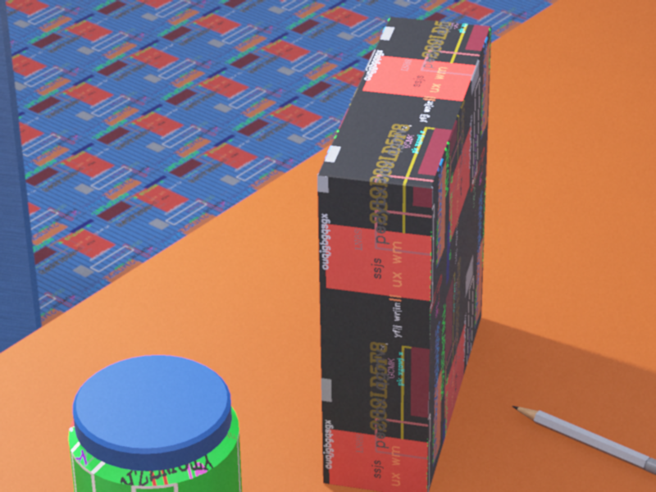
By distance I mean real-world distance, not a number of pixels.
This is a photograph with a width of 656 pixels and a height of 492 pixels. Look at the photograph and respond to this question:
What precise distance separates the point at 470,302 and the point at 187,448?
28.2cm

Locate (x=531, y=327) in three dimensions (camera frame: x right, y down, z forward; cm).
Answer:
(12.9, 5.2, 130.8)

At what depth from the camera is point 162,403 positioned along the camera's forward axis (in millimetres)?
1056

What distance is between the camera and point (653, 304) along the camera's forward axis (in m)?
1.327

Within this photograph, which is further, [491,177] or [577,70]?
[577,70]

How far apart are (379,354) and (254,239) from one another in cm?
29.1

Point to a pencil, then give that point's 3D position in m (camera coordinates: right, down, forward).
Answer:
(590, 439), at (0.153, 0.113, 1.203)

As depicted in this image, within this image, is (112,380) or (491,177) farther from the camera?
(491,177)

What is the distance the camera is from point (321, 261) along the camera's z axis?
1.097 meters

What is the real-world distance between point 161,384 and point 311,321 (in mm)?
260

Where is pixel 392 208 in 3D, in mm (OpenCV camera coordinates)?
(33, -19, 1068)

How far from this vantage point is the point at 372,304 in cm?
110.5

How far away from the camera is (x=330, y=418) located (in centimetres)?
115.5

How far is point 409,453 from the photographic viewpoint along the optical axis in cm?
115.5

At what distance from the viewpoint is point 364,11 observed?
3532 mm

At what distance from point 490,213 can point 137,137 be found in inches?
71.78

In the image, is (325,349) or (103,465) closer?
(103,465)

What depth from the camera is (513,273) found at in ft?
4.456
